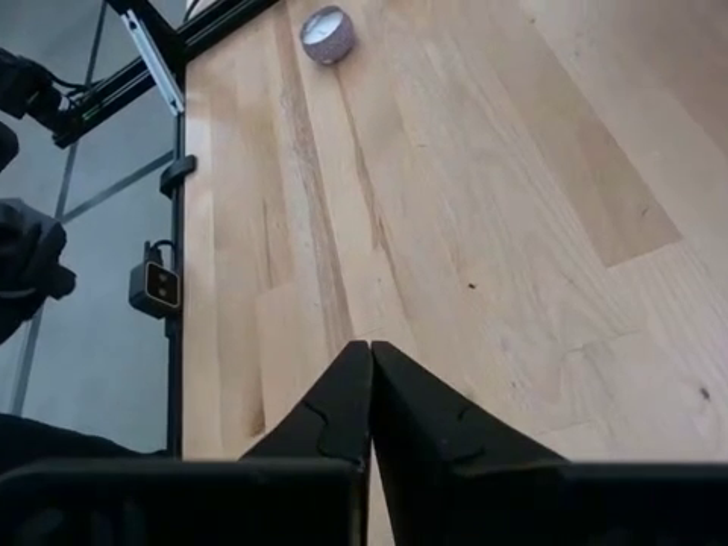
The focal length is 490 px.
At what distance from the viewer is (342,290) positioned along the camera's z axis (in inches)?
16.84

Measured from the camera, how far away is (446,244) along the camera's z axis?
1.321ft

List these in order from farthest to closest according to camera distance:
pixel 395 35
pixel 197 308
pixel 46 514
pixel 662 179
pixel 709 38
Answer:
pixel 395 35 → pixel 197 308 → pixel 709 38 → pixel 662 179 → pixel 46 514

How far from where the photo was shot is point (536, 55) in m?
0.446

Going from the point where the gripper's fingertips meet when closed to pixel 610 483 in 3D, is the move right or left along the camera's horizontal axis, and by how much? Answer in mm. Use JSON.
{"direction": "right", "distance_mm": 17}

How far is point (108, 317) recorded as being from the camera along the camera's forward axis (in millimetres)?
1919

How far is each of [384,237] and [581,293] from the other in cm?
16.3

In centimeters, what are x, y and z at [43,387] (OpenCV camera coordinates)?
(-136.4, 48.7, 194.9)

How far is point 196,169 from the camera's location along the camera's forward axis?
60.6cm

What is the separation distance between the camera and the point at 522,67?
447mm

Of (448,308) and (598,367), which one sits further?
(448,308)

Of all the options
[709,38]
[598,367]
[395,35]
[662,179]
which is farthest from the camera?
[395,35]

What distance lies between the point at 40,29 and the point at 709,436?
4.479 meters

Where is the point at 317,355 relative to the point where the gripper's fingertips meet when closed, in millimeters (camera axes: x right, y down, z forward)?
(-40, 51, 300)

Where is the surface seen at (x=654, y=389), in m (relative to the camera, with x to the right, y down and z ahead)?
(0.169, 0.068, 0.301)

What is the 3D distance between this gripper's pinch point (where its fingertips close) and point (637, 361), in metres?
0.262

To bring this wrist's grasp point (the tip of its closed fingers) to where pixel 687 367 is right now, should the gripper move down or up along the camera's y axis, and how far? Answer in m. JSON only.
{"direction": "down", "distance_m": 0.036}

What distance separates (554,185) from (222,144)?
400 mm

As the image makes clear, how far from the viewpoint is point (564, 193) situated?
1.242 feet

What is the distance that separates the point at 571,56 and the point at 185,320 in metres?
0.434

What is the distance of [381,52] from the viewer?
54.2 cm

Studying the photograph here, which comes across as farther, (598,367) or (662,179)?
(662,179)

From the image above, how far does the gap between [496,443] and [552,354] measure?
0.957 feet

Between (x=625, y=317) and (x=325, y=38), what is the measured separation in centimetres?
41.7

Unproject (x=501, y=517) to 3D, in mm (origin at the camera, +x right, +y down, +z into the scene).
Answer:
(13, 23, 47)

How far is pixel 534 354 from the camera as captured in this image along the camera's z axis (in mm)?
338
